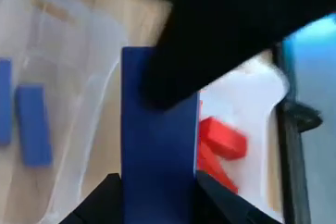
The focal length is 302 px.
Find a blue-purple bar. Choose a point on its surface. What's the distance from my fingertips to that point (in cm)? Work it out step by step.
Where the fingertips would meet: pixel (154, 185), depth ≈ 10.9 cm
Blue-purple bar: pixel (156, 189), depth ≈ 9.5 cm
Forward = object depth − fingertip depth = 9.5 − 10.9 = -1.4 cm
Right of the fingertips ≈ -0.1 cm
Down from the fingertips ≈ -0.1 cm
Straight-line distance = √(forward² + right² + down²) = √((-1.4)² + (-0.1)² + (-0.1)²) = 1.4 cm
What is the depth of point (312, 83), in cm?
216.6
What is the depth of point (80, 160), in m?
0.308
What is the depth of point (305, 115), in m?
0.462
